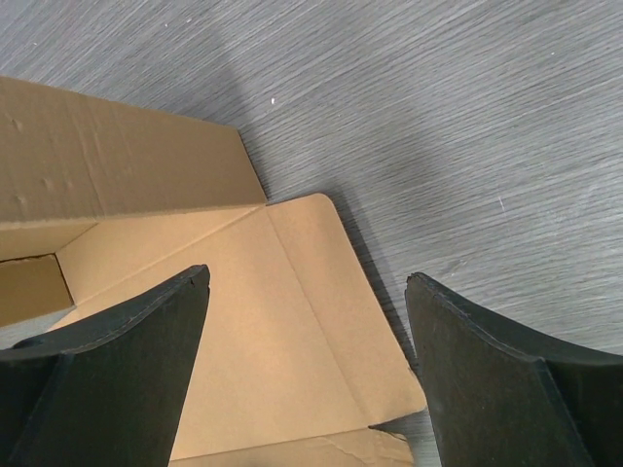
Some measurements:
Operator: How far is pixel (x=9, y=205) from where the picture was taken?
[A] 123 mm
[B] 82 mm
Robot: [A] 123 mm
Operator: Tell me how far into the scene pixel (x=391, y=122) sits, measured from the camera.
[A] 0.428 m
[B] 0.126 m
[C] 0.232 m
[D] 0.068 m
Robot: [C] 0.232 m
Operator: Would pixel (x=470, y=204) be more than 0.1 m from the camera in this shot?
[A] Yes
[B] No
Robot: [A] Yes
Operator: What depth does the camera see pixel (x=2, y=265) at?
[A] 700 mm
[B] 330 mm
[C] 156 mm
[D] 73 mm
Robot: [B] 330 mm
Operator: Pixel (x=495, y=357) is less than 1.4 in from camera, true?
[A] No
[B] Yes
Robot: [A] No
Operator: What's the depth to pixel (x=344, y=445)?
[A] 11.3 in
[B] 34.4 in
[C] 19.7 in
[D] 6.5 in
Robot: [A] 11.3 in
